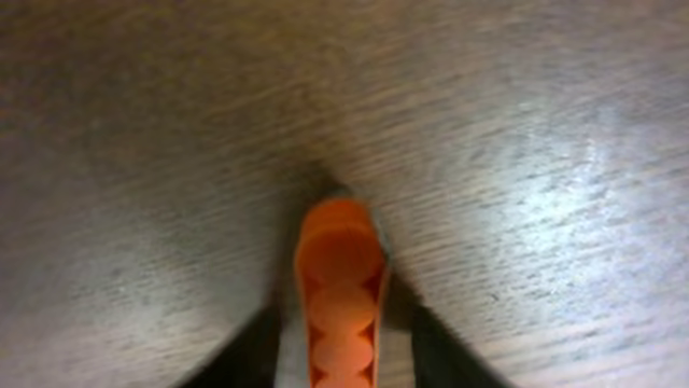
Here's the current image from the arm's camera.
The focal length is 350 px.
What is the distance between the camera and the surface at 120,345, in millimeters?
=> 102 mm.
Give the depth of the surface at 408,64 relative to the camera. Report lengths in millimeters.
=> 67 mm.
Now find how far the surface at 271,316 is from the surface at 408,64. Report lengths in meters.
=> 0.064 m.
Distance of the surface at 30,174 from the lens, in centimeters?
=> 7.7 cm.
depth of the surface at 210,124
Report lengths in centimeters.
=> 7.2 cm.
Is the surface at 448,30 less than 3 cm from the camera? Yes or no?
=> No.
